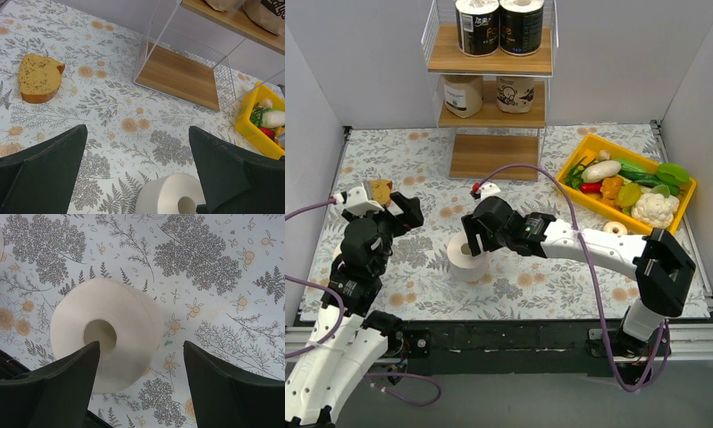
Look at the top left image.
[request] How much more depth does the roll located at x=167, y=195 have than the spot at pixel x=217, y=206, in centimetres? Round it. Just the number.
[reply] 18
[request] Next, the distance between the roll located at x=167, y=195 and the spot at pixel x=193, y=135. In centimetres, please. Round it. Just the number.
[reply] 18
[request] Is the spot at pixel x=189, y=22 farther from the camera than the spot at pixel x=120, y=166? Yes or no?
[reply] yes
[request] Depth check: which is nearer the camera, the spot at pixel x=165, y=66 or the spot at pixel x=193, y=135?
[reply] spot at pixel x=193, y=135
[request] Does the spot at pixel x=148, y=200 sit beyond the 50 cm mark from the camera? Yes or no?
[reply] no
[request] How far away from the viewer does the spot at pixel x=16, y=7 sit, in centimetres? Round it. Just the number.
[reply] 48
